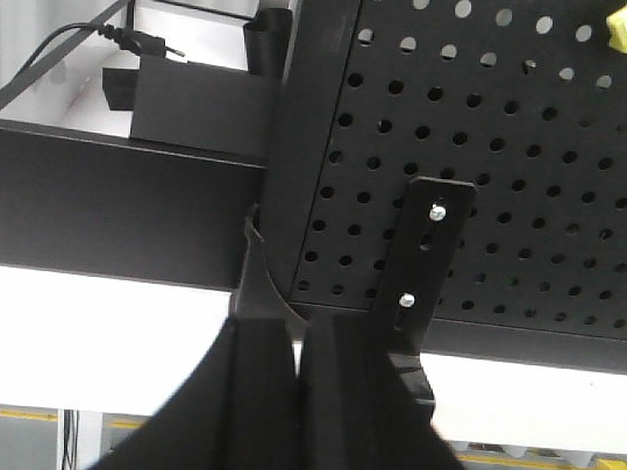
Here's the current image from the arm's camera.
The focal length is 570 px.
- How far does the surface at (132, 457) lie from the point of view of this shot? (Unit: centimeters)
- 6.8 cm.
- How far into the scene is the surface at (581, 200), counting from the camera? (Unit: centimeters)
- 25.3 cm.
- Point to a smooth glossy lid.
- No smooth glossy lid in view.
